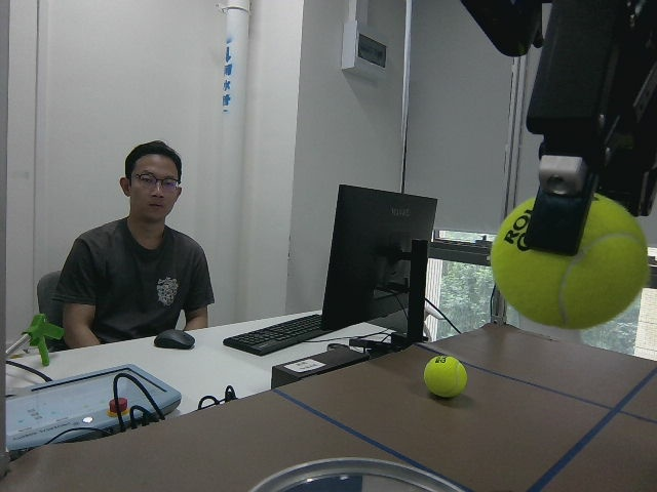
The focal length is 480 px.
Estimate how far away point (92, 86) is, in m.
2.14
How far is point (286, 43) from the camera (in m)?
2.29
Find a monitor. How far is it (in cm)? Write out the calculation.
Location: (373, 277)
Edge pixels: (372, 319), (389, 192)
Span in the image = sqrt((389 - 372)**2 + (319 - 192)**2) = 128 px
Physical span ~ 31.0 cm
Depth = focal length * physical span / span in the image = 480 * 31.0 / 128 = 116.2 cm
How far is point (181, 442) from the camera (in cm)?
59.1
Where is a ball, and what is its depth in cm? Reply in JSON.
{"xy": [562, 291], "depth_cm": 20.9}
